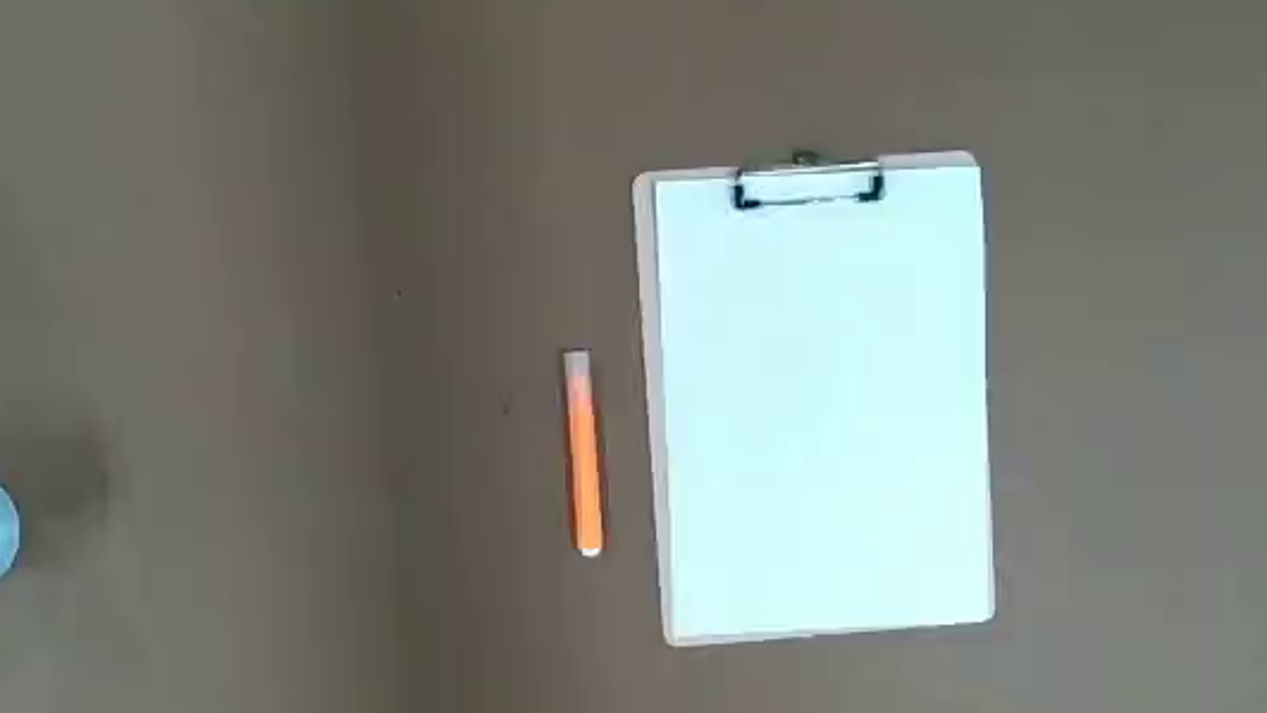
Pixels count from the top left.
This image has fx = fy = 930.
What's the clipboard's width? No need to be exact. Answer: 22 centimeters.
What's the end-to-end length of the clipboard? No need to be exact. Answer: 31 centimeters.
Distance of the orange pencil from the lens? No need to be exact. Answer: 60 centimeters.
